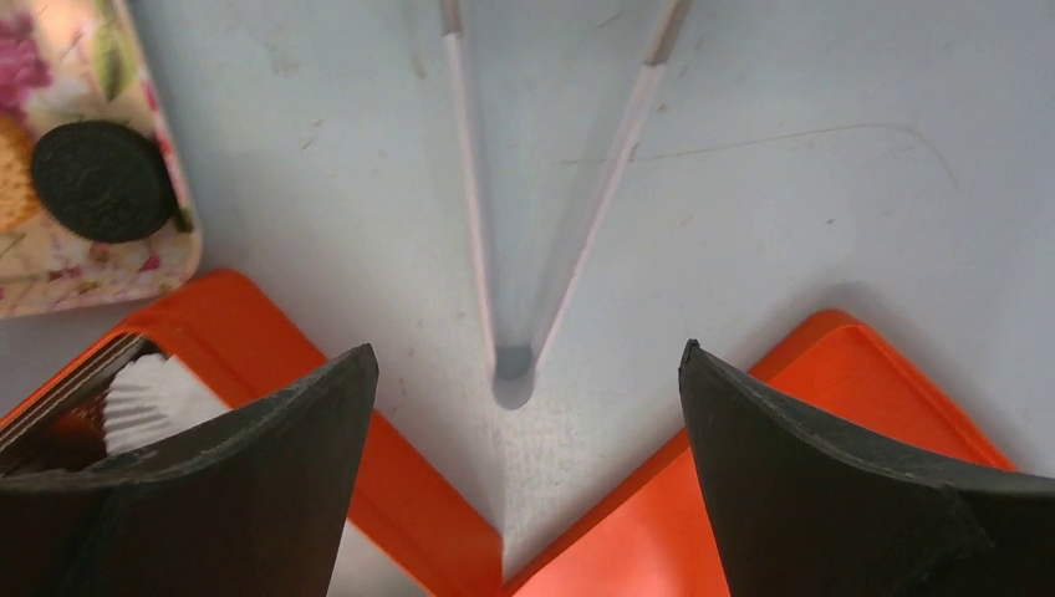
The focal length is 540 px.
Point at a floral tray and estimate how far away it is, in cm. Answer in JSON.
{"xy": [75, 77], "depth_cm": 19.6}
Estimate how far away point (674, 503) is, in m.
0.27
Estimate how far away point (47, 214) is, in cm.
21.0
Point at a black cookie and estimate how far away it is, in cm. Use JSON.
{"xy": [100, 173], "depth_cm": 19.7}
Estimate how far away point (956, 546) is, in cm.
5.4
